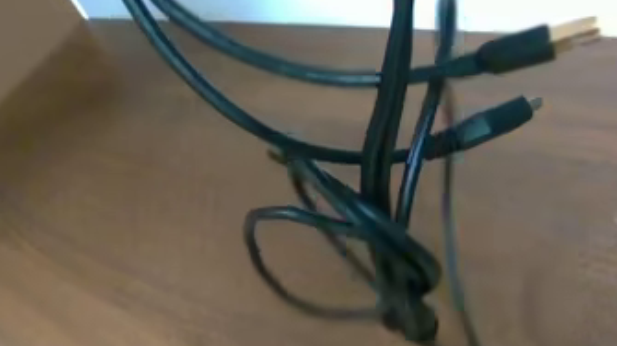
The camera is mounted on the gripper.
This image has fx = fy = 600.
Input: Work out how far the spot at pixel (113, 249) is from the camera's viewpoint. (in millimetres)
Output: 607 millimetres
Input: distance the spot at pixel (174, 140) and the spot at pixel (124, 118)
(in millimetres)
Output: 117 millimetres
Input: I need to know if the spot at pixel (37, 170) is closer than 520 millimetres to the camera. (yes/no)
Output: no
